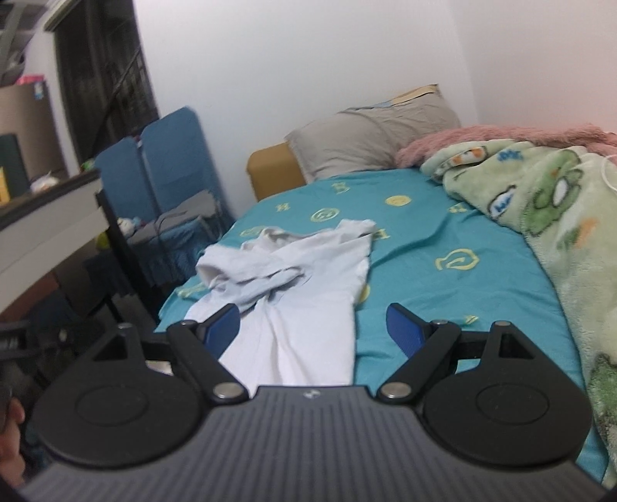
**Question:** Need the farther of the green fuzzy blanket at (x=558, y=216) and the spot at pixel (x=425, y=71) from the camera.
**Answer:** the spot at pixel (x=425, y=71)

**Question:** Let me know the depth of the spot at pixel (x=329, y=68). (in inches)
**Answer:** 44.4 inches

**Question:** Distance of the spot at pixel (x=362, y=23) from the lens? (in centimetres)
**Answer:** 101.7 centimetres

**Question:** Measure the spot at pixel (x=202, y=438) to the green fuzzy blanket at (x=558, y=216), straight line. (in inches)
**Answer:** 19.6 inches

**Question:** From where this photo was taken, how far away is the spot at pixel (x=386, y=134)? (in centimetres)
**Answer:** 101.3 centimetres

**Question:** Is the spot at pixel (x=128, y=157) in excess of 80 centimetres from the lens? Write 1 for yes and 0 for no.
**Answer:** 1

